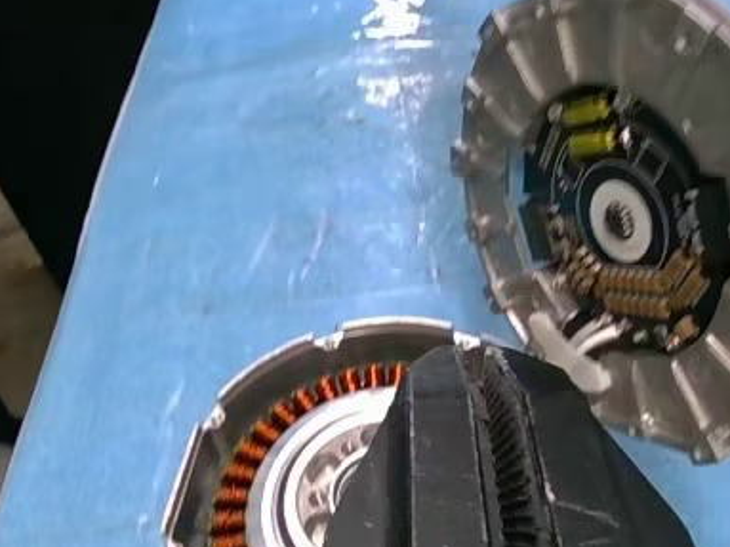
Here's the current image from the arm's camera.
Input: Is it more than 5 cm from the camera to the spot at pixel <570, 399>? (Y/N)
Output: Y
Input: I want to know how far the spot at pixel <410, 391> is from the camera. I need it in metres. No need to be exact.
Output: 0.08 m
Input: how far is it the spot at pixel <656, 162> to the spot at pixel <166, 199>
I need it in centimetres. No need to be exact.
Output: 22 cm
